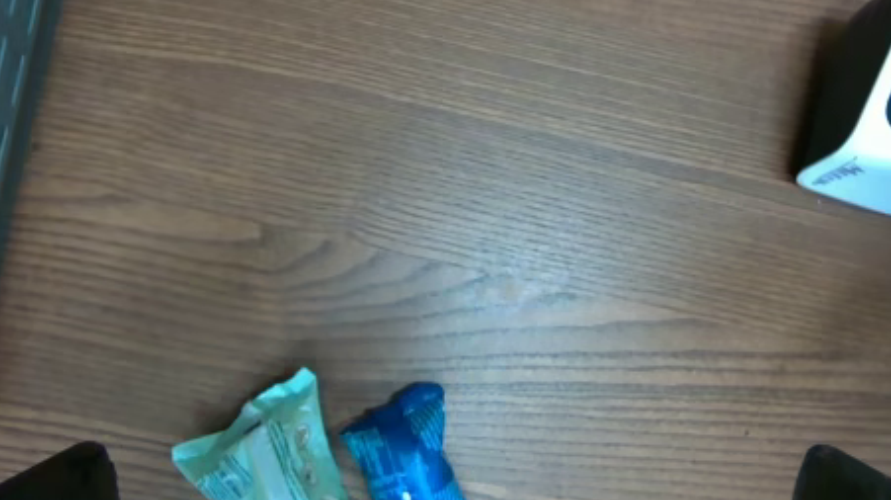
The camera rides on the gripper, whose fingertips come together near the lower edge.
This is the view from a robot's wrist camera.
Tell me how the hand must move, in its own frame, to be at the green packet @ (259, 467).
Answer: 9.0 cm to the left, 15.8 cm down, 16.4 cm forward
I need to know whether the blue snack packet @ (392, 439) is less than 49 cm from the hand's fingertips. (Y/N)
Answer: Y
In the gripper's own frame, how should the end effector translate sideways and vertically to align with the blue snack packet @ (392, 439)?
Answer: 2.7 cm to the left, 15.9 cm down
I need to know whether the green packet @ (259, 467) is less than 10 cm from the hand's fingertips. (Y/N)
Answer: N
